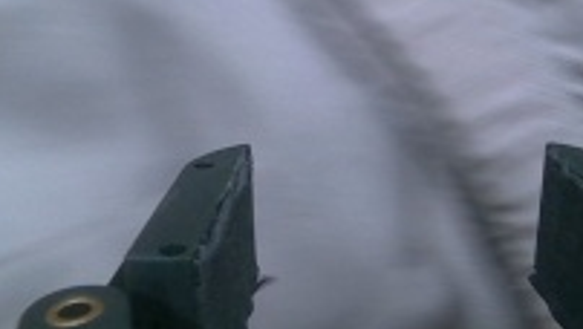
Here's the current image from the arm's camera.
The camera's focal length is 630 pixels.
(1) Order the spot at (266, 318) and the spot at (272, 142) by distance to the camera: which is closest?
Solution: spot at (266, 318)
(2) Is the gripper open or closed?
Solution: The gripper is open.
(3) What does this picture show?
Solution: A robot gripper's two dark fingers are in front of a pale, wrinkled cloth with a blurry fold or seam running across it.
(4) How far does the point near (93, 47) lie from the point of view of this shot in inches? A rough figure will do. Digits only.
Solution: 6
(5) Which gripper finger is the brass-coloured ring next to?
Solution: It is next to the base of the left finger.
